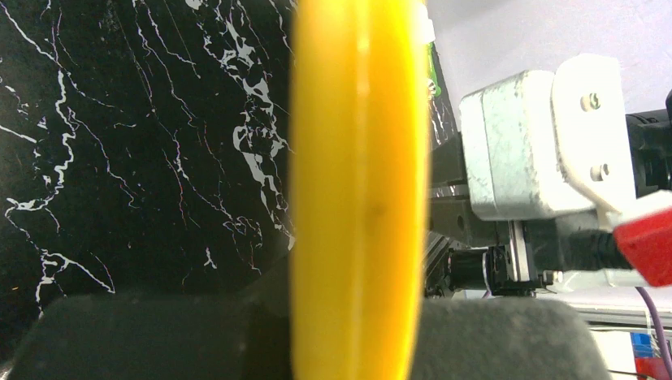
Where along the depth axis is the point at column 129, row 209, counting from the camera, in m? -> 0.208 m
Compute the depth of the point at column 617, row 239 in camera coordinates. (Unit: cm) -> 9.3 cm
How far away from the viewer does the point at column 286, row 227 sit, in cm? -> 30.6 cm
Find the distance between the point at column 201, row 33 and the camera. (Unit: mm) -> 266 mm
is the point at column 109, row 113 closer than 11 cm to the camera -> No
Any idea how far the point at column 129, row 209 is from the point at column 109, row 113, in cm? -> 5.8 cm
